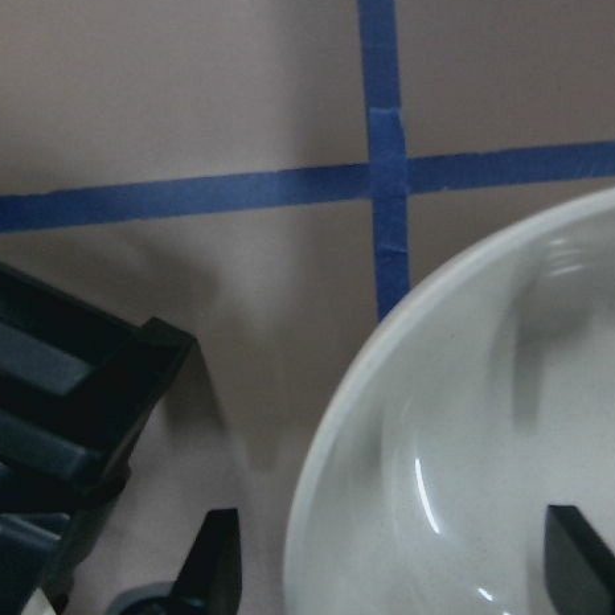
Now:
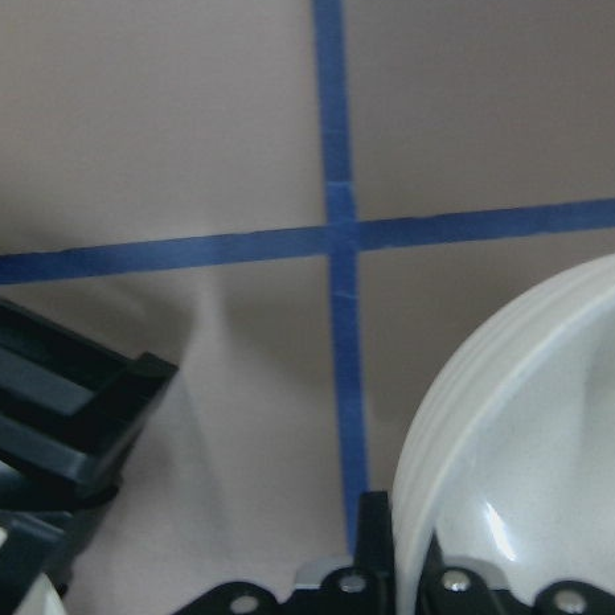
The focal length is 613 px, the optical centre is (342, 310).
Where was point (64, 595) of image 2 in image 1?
[62, 612]
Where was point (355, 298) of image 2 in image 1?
[404, 250]
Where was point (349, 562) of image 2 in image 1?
on the gripper
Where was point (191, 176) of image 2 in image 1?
[206, 101]
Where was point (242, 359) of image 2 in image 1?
[270, 325]
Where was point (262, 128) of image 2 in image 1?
[294, 41]
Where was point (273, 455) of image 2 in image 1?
[306, 439]
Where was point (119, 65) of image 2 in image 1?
out of view
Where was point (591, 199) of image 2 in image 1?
out of view
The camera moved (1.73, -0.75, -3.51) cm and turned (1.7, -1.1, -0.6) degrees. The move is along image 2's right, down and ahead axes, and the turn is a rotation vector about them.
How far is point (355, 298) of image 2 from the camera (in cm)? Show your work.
Same point in image 1: (404, 250)
Lens distortion: small
Corrected for the turn = (404, 250) rotated by (-1.7, 1.1, 0.6) degrees = (416, 269)
Disparity in x = 416 − 355 = 61 px
Pixels from centre = 416 − 342 = 74 px
Depth = (focal length × move right − pixels from centre × move ahead) ÷ disparity = (613 × 1.73 − 74 × (-3.51)) ÷ 61 = (1060.49 − (-259.74)) ÷ 61 = 1320.23 ÷ 61 = 21.6 cm
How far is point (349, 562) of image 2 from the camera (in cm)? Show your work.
Same point in image 1: it moves with the camera, so can't triangulate
Depth ≈ 12.3 cm
